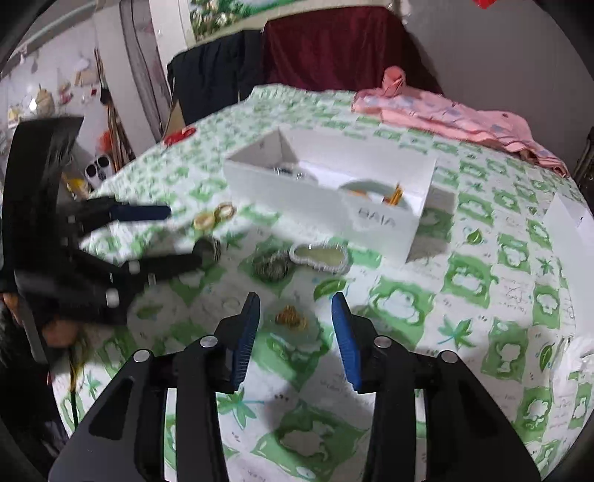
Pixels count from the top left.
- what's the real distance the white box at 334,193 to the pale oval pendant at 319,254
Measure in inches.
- approx. 1.8 in
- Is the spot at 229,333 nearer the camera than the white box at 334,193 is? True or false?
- true
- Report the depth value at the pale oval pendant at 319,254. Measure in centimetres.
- approx. 16.6 cm
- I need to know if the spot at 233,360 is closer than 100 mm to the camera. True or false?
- true
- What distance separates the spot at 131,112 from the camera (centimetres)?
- approx. 172.0 cm
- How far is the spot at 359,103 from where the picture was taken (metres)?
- approx. 0.395 m
